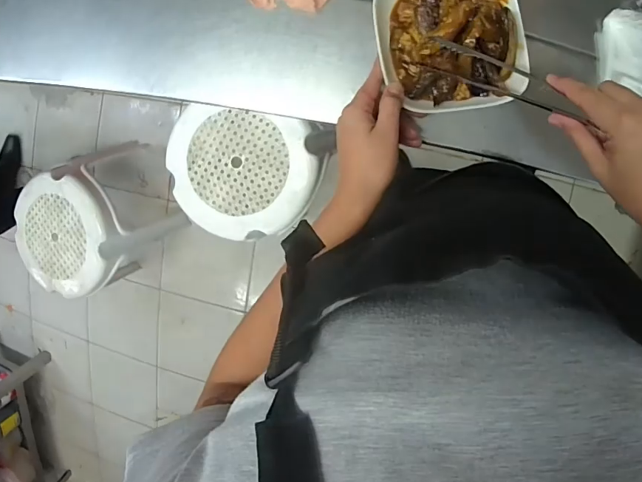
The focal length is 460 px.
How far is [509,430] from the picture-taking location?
17.3 cm

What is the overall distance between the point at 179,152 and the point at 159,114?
554 millimetres

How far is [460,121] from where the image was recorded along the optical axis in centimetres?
46.0

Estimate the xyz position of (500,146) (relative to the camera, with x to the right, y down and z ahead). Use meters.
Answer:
(0.192, -0.100, 0.453)

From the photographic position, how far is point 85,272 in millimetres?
975

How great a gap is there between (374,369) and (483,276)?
0.094 meters

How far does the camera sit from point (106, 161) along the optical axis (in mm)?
1335

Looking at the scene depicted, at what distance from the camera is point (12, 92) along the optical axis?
1.285 meters

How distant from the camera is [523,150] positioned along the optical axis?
0.445 meters

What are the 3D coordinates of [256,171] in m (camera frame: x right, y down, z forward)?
(-0.127, -0.135, 0.883)

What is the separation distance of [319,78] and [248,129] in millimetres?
421

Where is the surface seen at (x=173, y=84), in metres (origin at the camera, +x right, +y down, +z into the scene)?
(-0.176, -0.181, 0.494)

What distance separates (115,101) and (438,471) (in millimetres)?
1422

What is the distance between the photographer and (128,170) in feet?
4.426

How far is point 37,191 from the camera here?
943 mm

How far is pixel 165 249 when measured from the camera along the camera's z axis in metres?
1.458
